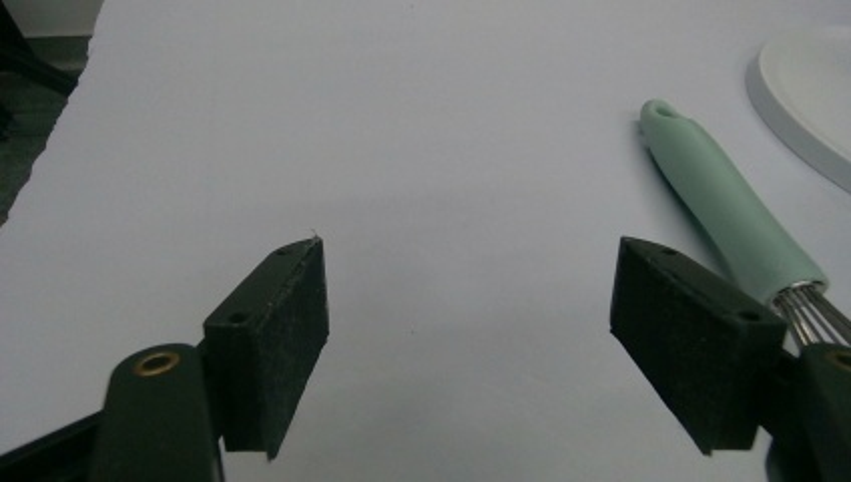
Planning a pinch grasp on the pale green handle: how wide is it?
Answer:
About 0.024 m.
